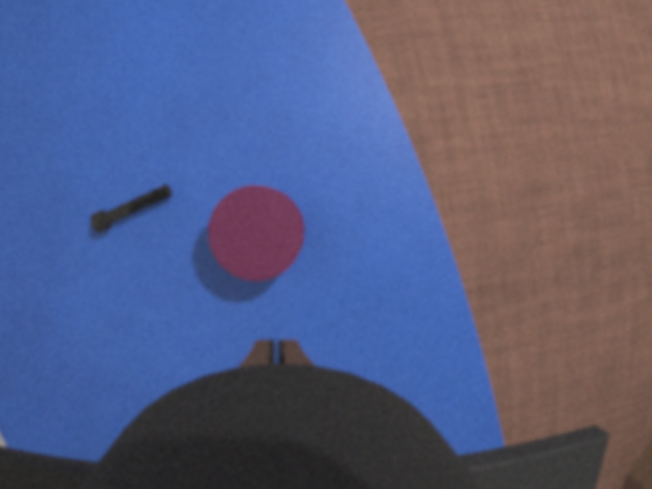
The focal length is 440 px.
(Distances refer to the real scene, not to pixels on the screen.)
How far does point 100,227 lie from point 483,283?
0.224 meters

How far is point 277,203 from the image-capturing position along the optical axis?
0.692ft

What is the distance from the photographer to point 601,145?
239 mm

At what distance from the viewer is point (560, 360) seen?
0.251 meters

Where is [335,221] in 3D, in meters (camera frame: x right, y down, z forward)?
(0.005, -0.012, 0.239)

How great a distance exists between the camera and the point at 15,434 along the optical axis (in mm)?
251

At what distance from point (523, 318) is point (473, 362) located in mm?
40

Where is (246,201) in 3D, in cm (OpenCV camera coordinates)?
(-3.9, -2.1, 21.0)

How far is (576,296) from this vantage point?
0.812 feet

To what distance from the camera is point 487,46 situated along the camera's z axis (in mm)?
233

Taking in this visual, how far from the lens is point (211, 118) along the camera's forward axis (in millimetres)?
233

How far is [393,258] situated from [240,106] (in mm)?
120

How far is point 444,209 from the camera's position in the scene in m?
0.241
